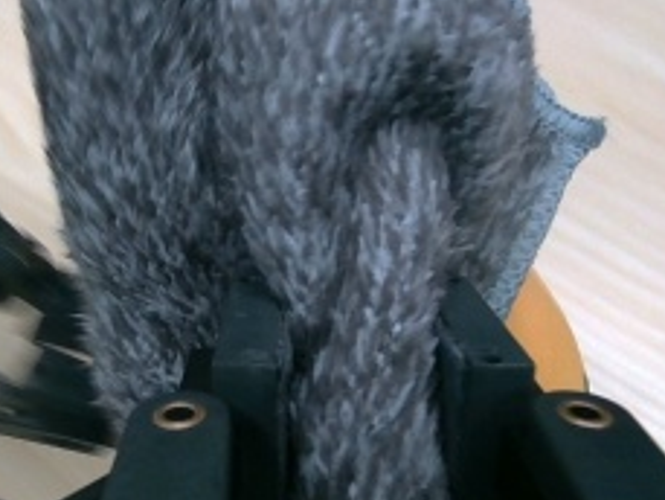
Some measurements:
**Question:** Give me the range from the camera to the spot at pixel [13, 53]. Report lengths in inches. A rough figure will do.
**Answer:** Its depth is about 13 inches.

**Question:** What's the 3D distance the spot at pixel [13, 53] to the spot at pixel [364, 393]? Report lengths in inches. A rough figure will do.
**Answer:** roughly 13 inches

**Question:** Guess how far the grey fuzzy cloth at [286, 111] is from the lens. Report lengths in inches. A rough figure will do.
**Answer:** 3 inches, roughly.

**Question:** Give me the depth of the spot at pixel [323, 50]. Report lengths in inches. A rough figure will do.
**Answer:** Around 3 inches.

**Question:** What's the range from the camera to the spot at pixel [164, 367]? Report lengths in inches. A rough figure will do.
**Answer:** I'd say 4 inches.

**Question:** Where along the depth axis is the spot at pixel [384, 422], counting from the camera? Report lengths in inches. A rough figure will do.
**Answer:** Depth: 3 inches.

